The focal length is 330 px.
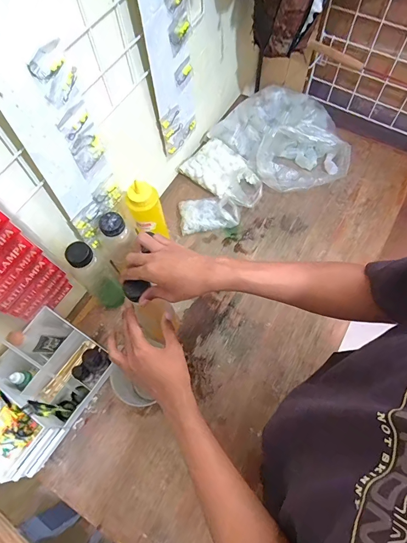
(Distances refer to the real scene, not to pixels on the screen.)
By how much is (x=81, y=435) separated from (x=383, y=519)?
20.20 inches

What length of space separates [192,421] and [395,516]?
254 millimetres

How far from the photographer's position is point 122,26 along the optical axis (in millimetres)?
466

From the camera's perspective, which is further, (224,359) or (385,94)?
(385,94)

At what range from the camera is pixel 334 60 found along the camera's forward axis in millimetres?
782

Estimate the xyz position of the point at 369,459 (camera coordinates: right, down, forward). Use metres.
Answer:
(0.125, 0.141, 0.250)

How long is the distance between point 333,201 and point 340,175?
0.206 ft

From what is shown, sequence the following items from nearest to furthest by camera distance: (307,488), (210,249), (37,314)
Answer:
1. (307,488)
2. (37,314)
3. (210,249)

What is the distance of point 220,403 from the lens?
0.604 meters

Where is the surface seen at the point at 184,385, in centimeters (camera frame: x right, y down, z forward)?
(-2.6, 15.2, 44.3)

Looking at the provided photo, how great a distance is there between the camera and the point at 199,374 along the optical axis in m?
0.628

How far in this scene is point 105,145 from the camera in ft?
3.362

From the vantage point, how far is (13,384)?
570mm

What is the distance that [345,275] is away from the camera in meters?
0.412

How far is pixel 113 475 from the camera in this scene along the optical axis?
558 millimetres

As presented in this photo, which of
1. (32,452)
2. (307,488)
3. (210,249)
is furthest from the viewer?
(210,249)

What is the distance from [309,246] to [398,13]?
478mm

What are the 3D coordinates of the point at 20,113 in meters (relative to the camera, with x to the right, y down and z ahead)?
(-0.198, -0.170, 0.360)

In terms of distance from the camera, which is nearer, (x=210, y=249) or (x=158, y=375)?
(x=158, y=375)

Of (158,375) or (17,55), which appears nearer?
(17,55)

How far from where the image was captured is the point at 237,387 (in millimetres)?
615

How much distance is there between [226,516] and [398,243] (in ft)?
3.108

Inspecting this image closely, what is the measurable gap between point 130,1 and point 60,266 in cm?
39.4
